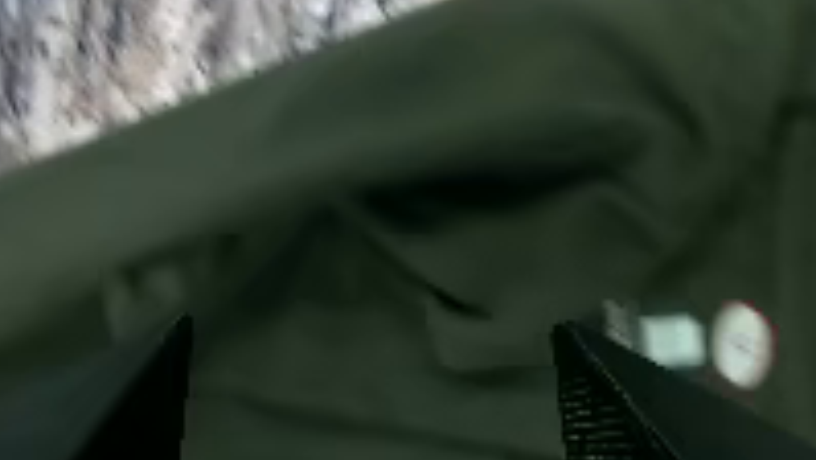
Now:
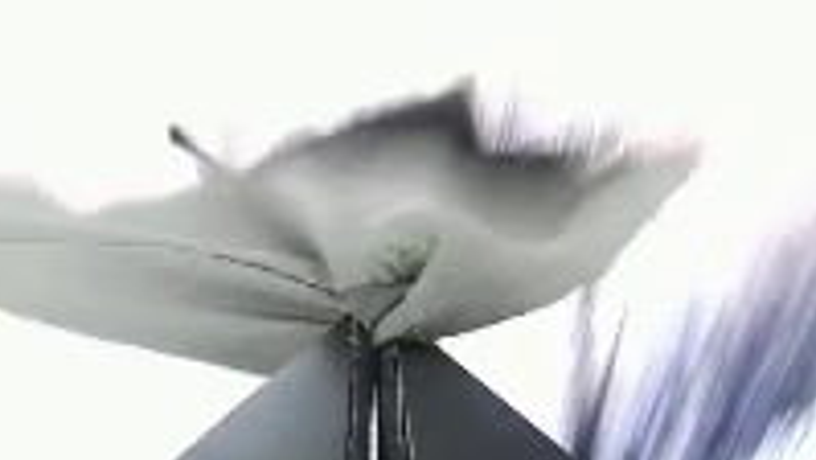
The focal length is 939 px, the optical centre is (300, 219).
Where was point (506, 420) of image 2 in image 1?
on the gripper
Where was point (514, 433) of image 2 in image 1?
on the gripper
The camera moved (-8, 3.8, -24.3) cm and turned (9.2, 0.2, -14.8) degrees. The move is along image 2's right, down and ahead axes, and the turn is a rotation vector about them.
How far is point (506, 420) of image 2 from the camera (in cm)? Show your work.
Match in image 1: it moves with the camera, so can't triangulate
Depth ~ 12.8 cm
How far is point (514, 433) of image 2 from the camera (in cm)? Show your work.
Match in image 1: it moves with the camera, so can't triangulate
Depth ~ 12.4 cm
